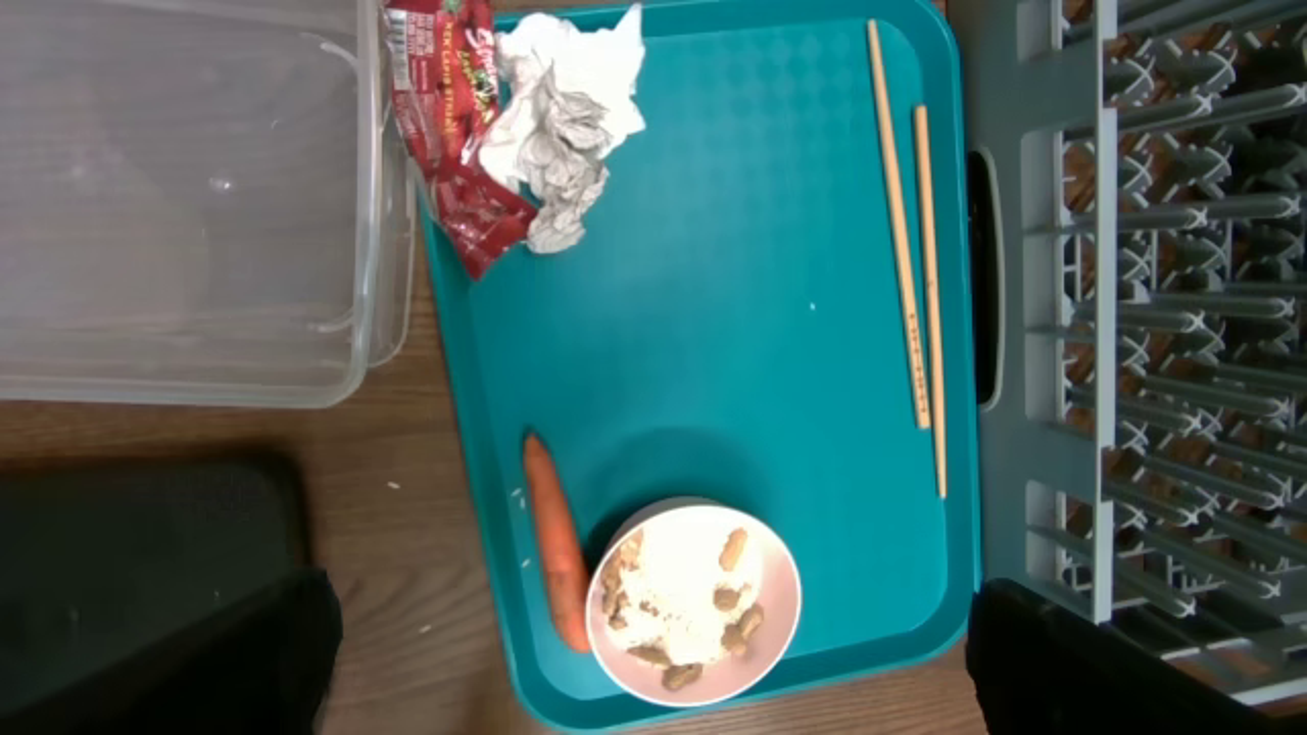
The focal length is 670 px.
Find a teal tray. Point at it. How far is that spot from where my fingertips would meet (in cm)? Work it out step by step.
Where the fingertips would meet: pixel (648, 604), depth: about 9.5 cm
Teal tray: pixel (687, 346), depth: about 38.5 cm
Ahead = object depth - fingertip depth = 38.5 - 9.5 = 29.0 cm
Right of the fingertips: about 1.9 cm
Down from the fingertips: about -4.7 cm
Total distance = sqrt(ahead^2 + right^2 + down^2) = sqrt(29.0^2 + 1.9^2 + (-4.7)^2) = 29.4 cm
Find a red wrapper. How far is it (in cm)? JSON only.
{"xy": [438, 31], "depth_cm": 30.8}
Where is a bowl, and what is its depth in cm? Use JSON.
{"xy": [687, 513], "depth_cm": 38.9}
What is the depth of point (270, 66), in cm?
33.1
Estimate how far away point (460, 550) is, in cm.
38.8
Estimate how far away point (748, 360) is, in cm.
39.1
